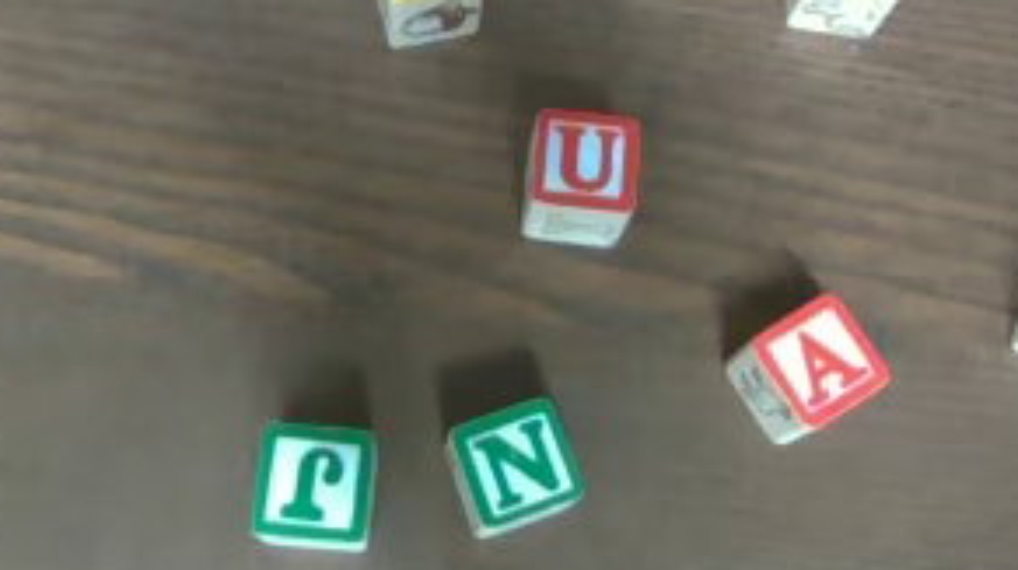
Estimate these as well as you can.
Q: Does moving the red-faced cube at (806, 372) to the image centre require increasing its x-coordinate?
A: no
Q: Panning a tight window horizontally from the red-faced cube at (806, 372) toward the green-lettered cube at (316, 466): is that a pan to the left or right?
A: left
